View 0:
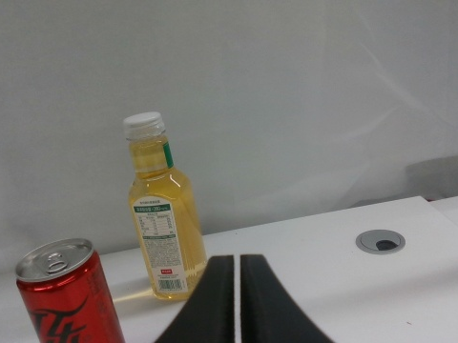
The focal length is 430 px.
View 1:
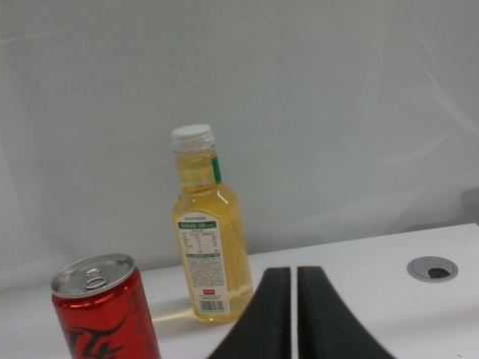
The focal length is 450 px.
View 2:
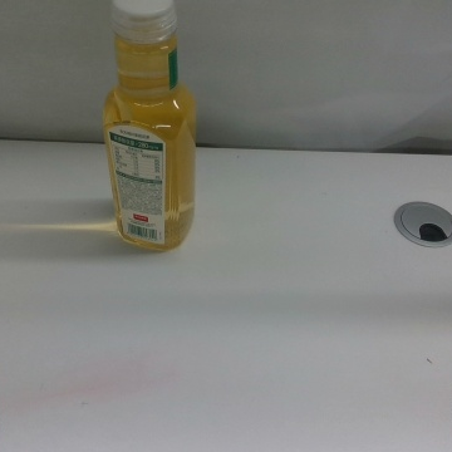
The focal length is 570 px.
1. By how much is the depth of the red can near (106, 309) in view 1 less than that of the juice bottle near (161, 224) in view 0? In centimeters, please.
13.2
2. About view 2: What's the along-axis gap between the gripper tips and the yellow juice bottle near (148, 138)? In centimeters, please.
28.5
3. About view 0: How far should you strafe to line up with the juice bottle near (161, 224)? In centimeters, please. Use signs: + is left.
7.0
